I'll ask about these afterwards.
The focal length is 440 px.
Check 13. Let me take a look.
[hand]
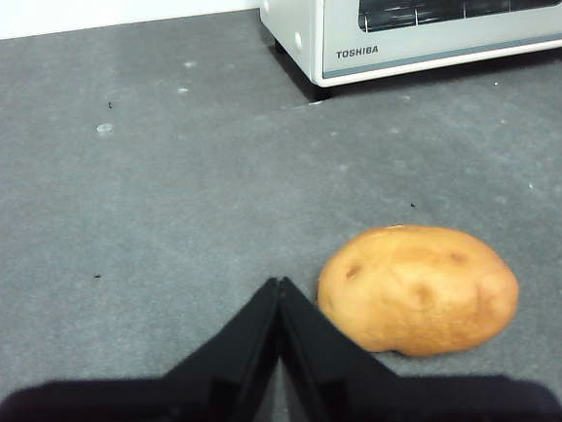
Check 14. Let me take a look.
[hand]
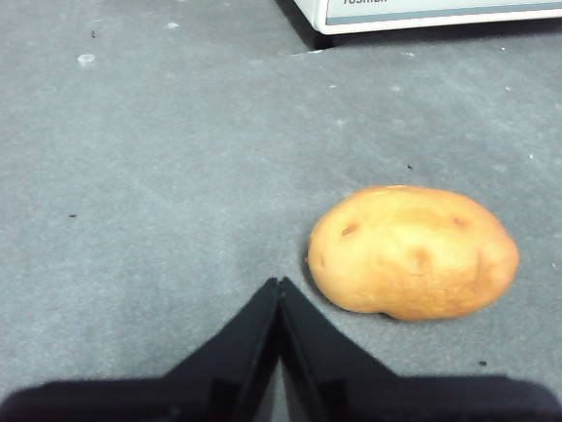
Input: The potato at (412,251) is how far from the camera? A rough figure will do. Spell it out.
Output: Nineteen centimetres.
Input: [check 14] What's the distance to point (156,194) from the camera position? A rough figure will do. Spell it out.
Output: Twenty-eight centimetres.
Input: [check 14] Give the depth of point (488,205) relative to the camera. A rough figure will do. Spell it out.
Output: Twenty-eight centimetres.
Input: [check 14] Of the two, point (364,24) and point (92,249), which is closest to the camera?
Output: Point (92,249).
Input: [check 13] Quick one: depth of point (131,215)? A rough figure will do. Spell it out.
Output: Thirty-two centimetres.
